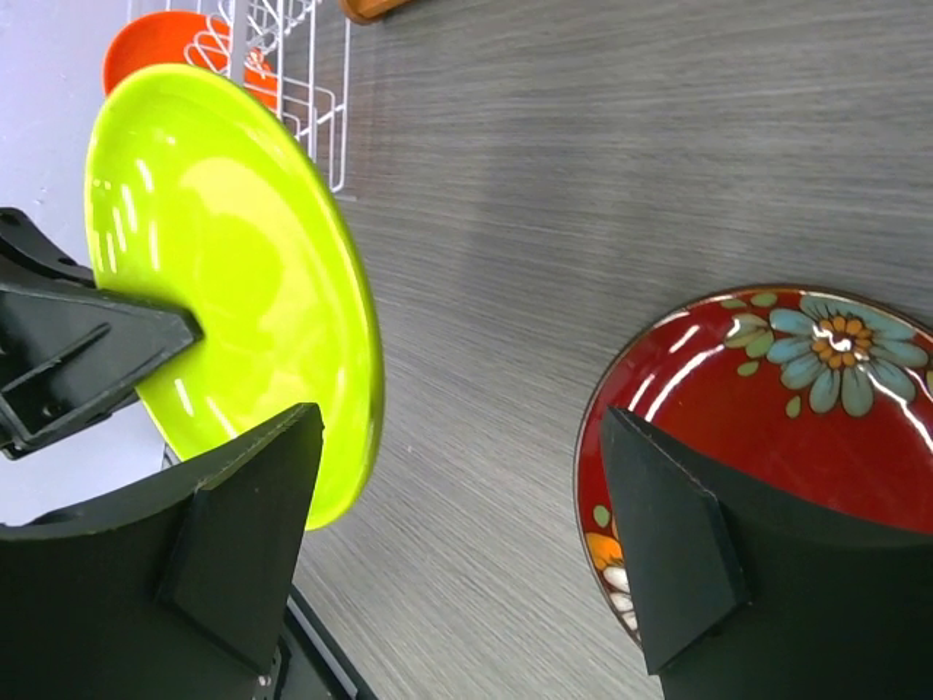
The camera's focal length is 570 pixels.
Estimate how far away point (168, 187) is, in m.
0.195
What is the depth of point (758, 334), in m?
0.211
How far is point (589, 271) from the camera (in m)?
0.283
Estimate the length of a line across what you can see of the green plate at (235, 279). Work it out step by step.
Real size ≈ 14.4 cm
Edge pixels: (150, 66), (325, 525)
Size in the image = √((325 − 150)² + (525 − 66)²) = 491 px
